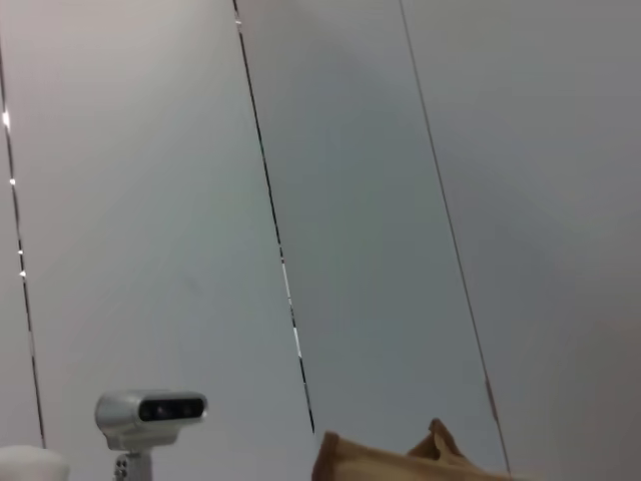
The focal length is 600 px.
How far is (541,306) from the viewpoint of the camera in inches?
25.26

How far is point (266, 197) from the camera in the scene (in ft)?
3.391

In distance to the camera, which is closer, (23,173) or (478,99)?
(478,99)

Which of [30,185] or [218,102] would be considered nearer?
[30,185]

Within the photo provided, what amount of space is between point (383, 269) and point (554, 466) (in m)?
0.323

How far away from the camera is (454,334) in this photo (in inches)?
29.32

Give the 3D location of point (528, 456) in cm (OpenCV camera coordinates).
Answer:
(21.9, 23.4, 66.7)

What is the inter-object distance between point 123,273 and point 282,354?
27.9cm

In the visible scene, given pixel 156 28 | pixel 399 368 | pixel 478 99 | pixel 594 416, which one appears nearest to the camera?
pixel 594 416

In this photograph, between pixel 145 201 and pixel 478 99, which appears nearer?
pixel 478 99

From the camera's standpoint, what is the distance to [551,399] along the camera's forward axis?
2.100ft

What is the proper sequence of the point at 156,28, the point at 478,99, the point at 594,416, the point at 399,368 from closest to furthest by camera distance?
the point at 594,416 → the point at 478,99 → the point at 399,368 → the point at 156,28

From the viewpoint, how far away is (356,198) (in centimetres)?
87.7

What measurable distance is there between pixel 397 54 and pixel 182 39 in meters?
0.426

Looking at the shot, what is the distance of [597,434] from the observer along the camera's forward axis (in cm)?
59.9

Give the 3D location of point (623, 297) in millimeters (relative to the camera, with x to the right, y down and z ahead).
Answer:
(274, 51, 567)

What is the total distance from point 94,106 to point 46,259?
0.816ft

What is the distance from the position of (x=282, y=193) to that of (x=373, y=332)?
0.983 ft

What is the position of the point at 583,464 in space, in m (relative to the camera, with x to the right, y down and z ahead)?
(0.257, 0.223, 0.614)

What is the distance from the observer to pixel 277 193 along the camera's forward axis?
3.405 feet

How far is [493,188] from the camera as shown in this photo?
26.80 inches

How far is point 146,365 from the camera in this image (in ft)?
2.903

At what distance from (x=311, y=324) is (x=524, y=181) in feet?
1.492
